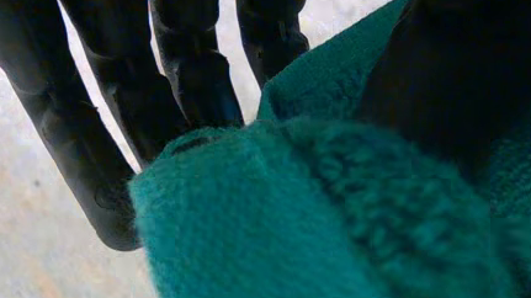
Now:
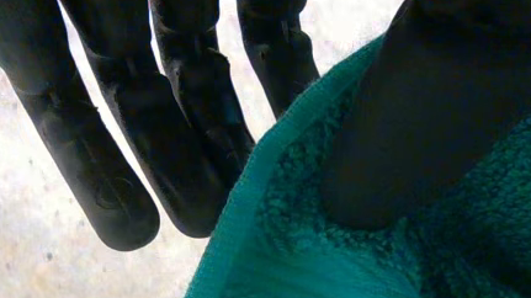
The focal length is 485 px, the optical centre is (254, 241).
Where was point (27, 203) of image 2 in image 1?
[17, 128]
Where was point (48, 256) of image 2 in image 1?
[35, 183]
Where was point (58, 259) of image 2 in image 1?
[45, 187]
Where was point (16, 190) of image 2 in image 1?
[7, 114]
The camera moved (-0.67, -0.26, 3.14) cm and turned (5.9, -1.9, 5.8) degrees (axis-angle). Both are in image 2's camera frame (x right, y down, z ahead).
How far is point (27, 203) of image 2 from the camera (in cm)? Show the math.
In image 1: (17, 128)
Lens distortion: small
With the camera's turn undone = (17, 128) rotated by (-5.9, 1.9, -5.8) degrees = (33, 204)
Disparity in x = 33 - 27 = 6 px, too small to triangulate
Estimated depth ~ 72.1 cm
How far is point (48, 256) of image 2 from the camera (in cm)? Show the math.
In image 1: (35, 183)
Lens distortion: small
With the camera's turn undone = (35, 183) rotated by (-5.9, 1.9, -5.8) degrees = (53, 255)
Disparity in x = 53 - 48 = 5 px, too small to triangulate
Estimated depth ~ 70.4 cm
